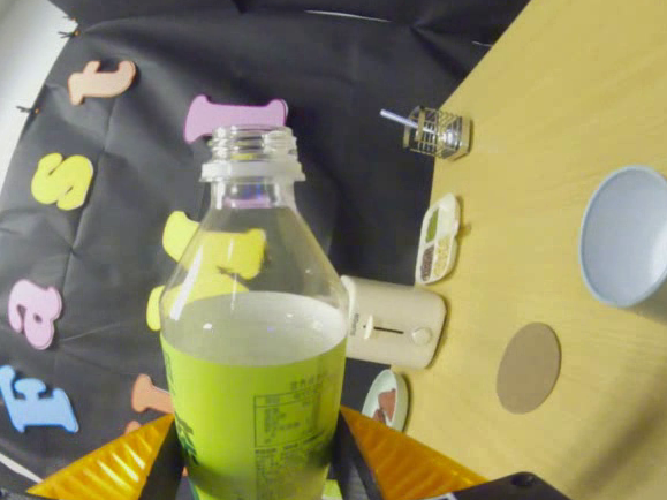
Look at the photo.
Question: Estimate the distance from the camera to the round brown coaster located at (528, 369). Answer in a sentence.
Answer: The round brown coaster located at (528, 369) is at a depth of 345mm.

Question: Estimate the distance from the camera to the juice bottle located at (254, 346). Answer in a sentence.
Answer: The juice bottle located at (254, 346) is at a depth of 91mm.

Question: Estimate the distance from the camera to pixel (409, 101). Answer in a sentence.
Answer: Pixel (409, 101) is at a depth of 888mm.

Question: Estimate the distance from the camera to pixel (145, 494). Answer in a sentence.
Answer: Pixel (145, 494) is at a depth of 70mm.

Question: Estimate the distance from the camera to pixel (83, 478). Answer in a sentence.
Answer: Pixel (83, 478) is at a depth of 67mm.

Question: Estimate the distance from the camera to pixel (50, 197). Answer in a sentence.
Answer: Pixel (50, 197) is at a depth of 853mm.

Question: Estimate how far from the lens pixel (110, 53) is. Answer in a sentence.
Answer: From where the picture was taken, pixel (110, 53) is about 886mm away.

